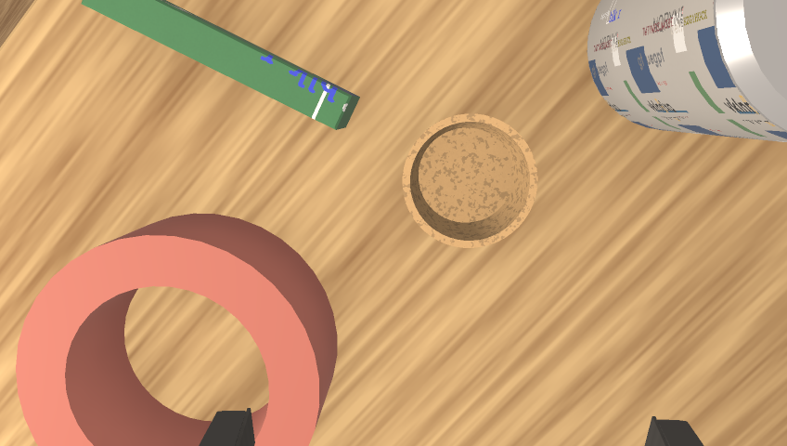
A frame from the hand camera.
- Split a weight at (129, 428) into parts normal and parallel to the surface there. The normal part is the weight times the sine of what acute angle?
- around 0°
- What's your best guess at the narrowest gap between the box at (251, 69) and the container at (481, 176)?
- around 0.027 m
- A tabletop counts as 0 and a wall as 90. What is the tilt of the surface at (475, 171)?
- around 0°
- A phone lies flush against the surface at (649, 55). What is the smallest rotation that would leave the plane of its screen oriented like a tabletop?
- around 90°
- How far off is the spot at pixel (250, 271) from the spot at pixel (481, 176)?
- around 0.100 m
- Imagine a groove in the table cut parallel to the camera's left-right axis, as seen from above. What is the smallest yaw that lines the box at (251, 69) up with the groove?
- around 26°
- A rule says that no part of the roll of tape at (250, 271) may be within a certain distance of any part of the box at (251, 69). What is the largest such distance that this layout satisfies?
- around 0.054 m
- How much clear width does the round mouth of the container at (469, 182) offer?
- around 0.044 m
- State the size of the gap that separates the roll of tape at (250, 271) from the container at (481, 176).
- around 0.051 m
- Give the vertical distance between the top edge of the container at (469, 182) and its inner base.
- around 0.023 m
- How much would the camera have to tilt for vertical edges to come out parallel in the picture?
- around 80°
